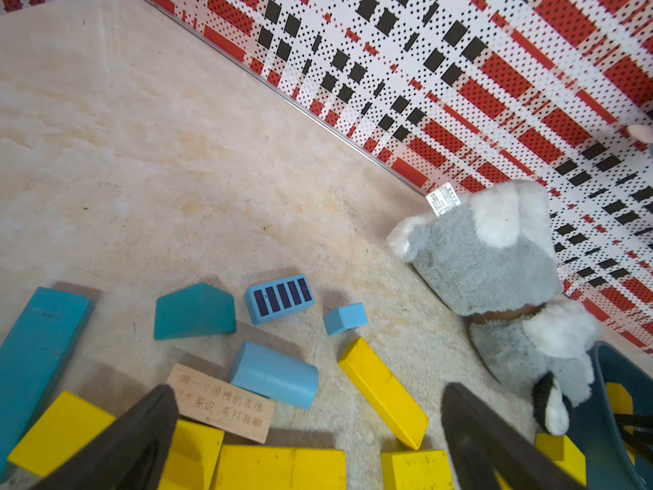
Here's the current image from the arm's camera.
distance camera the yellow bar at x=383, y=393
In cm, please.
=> 24.4 centimetres
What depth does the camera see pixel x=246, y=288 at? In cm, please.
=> 24.0 centimetres
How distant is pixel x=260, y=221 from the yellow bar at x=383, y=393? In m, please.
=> 0.189 metres
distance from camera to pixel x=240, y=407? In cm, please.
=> 18.4 centimetres
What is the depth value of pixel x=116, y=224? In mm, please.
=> 210 millimetres
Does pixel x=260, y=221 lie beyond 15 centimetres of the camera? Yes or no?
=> yes
